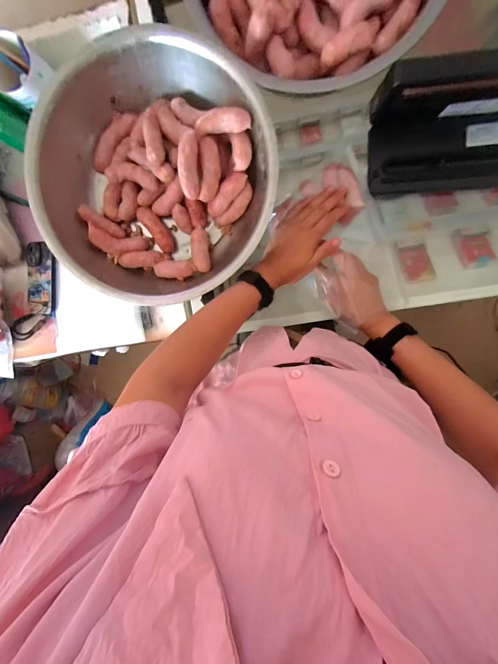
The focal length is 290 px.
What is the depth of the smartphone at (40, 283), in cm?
62.7
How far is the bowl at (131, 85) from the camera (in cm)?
47.2
